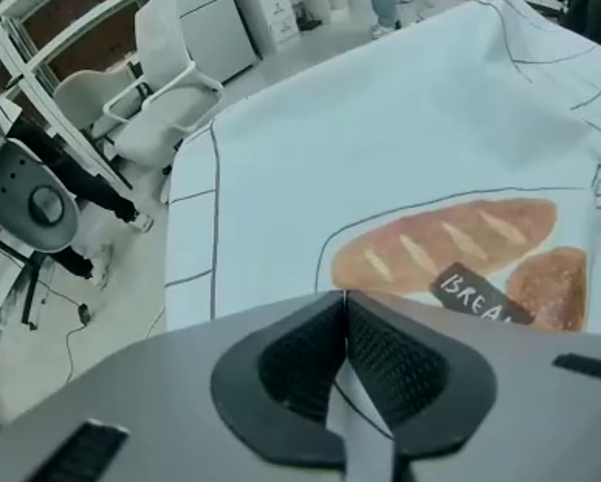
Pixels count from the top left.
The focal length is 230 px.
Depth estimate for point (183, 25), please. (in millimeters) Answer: 1157 millimeters
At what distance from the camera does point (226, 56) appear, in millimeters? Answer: 1510 millimeters
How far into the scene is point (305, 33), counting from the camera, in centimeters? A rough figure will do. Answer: 187 centimeters
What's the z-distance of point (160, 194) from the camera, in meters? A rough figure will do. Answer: 1.27 meters
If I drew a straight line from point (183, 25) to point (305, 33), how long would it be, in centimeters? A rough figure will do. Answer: 136 centimeters
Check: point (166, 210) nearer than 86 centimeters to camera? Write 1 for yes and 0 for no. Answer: 0
